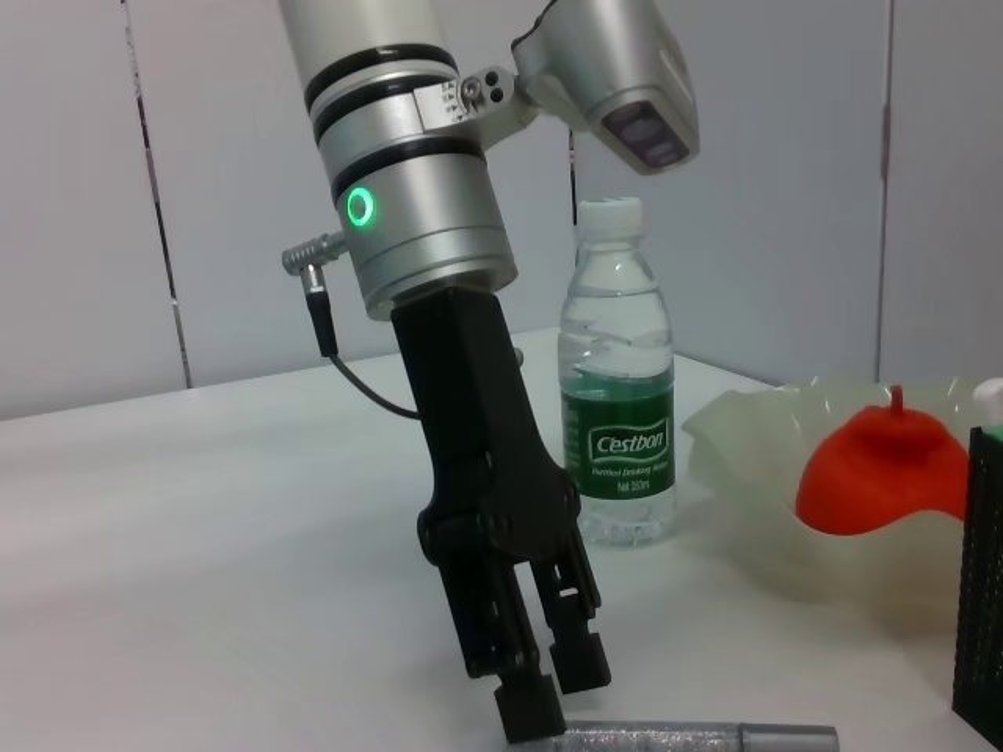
Quick question, how long is the bottle?
Options: 100 mm | 32 mm | 174 mm | 57 mm
174 mm
What's the grasp width for the bottle?
Options: 33 mm | 56 mm
56 mm
distance from camera to the fruit plate?
Options: 532 mm | 781 mm
532 mm
